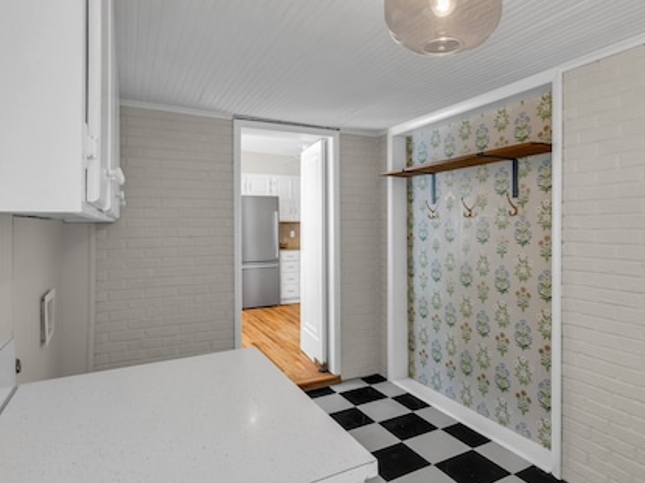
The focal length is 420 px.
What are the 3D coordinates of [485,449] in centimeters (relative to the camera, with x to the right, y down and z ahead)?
(101, 127, 252)

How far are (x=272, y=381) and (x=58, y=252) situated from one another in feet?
6.57

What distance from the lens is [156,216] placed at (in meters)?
3.12

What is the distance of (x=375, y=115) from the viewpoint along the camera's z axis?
317 cm

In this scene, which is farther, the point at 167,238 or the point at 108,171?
the point at 167,238

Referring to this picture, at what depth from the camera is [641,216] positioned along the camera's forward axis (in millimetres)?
1692

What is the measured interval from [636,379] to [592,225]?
2.35ft

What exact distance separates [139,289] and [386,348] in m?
2.01

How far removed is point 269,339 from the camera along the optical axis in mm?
4979

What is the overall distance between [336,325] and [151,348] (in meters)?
1.41

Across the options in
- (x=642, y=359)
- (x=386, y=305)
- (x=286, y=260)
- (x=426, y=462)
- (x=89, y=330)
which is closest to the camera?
(x=642, y=359)

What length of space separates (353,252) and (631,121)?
2361 mm

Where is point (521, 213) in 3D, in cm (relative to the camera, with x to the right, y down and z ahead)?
(124, -17, 247)

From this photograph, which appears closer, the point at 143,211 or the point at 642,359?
the point at 642,359

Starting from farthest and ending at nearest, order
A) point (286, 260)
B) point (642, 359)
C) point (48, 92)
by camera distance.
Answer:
point (286, 260) > point (642, 359) > point (48, 92)

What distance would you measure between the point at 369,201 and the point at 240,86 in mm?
1565

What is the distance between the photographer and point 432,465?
7.87 feet

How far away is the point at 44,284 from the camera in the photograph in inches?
87.5

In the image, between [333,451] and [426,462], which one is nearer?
[333,451]

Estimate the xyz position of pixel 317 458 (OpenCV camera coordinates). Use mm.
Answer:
(-3, 466, 933)

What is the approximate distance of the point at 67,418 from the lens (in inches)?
47.6

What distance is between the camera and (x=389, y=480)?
2.29 m

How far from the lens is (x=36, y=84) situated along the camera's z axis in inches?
25.2
